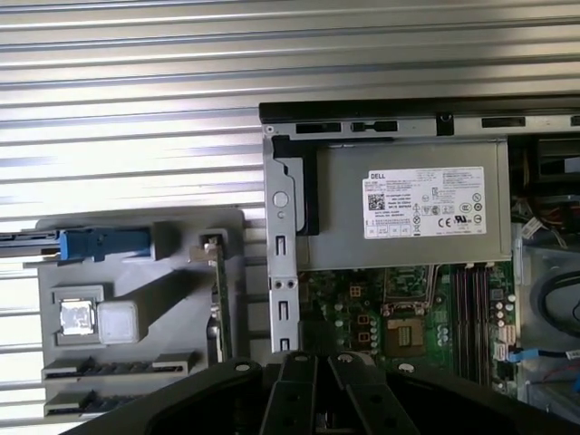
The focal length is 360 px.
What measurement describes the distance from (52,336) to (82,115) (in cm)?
23.4

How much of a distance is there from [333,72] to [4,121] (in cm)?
35.5

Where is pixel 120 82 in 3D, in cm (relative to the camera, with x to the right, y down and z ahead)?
(-18.1, -14.8, 37.8)

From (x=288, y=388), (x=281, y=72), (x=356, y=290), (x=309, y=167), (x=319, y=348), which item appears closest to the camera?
(x=288, y=388)

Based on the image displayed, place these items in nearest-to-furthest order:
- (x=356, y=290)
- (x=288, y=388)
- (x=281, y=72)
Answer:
(x=288, y=388)
(x=356, y=290)
(x=281, y=72)

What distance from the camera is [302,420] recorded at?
7.8 centimetres

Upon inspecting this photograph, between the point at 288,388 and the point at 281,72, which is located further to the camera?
the point at 281,72

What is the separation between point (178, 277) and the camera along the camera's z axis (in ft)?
1.172

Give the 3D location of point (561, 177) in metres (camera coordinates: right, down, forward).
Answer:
(0.177, -0.029, 0.231)

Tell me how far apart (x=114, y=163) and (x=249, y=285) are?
19.4cm

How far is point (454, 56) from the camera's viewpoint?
1.247 ft

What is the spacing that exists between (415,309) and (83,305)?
0.338 m

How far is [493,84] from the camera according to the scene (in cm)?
38.0

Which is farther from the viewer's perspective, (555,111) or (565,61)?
(565,61)

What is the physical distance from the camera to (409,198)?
0.224 meters

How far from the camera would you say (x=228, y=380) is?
9.9 cm

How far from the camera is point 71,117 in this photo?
37.8cm

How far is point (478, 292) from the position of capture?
1.192 feet

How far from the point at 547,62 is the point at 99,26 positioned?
48.2 centimetres

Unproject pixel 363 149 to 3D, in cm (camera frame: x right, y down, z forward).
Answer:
(4.6, -4.5, 22.3)

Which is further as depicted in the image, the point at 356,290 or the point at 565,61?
the point at 565,61

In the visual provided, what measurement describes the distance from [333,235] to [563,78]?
0.350 m

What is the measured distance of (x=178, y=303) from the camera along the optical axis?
35.4 centimetres
